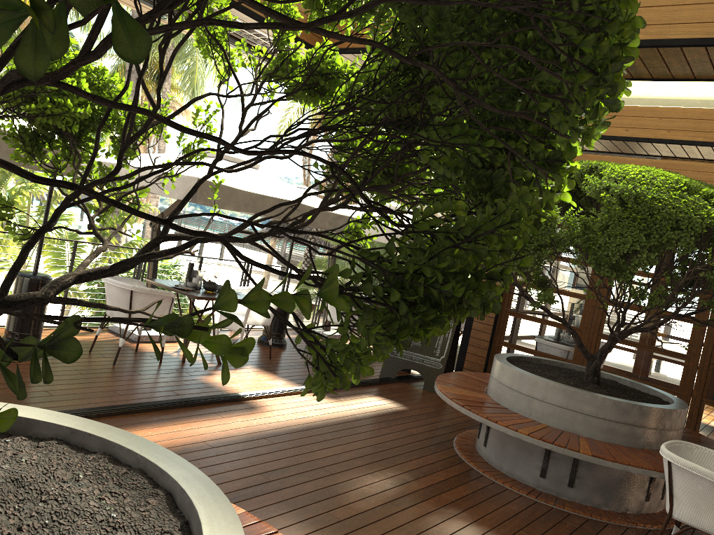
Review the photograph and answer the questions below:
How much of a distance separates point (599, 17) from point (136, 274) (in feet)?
24.4

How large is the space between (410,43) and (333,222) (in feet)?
18.4

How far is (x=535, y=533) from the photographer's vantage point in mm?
4065

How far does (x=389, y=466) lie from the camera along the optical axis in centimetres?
475

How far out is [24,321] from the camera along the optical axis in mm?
5612

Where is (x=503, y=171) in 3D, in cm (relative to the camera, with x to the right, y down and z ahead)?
(28, -18, 117)

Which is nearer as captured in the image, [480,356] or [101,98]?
[101,98]

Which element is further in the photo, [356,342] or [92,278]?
[92,278]

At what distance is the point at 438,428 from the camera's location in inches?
238

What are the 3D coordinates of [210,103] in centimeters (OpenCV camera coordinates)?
(-58, -65, 245)

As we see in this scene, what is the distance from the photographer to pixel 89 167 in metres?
1.57

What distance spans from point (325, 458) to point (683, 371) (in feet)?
16.8

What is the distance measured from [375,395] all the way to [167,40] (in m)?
5.64

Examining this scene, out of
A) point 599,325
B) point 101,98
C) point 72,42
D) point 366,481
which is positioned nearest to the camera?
point 101,98

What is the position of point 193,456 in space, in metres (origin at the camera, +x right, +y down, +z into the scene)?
(-1.09, 1.26, 4.15)

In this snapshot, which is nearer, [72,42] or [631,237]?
[72,42]

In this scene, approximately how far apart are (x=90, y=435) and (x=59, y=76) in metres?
1.51

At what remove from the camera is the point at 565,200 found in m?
0.92

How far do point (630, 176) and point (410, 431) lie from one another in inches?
116

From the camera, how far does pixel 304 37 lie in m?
4.60

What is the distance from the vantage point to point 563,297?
27.9 ft

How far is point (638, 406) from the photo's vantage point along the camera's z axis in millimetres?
4690

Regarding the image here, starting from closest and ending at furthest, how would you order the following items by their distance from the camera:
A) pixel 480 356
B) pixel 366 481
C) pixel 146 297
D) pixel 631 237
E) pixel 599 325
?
pixel 631 237 < pixel 366 481 < pixel 146 297 < pixel 599 325 < pixel 480 356
